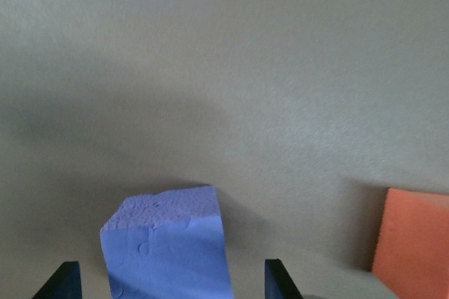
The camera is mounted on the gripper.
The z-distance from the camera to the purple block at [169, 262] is six inches.
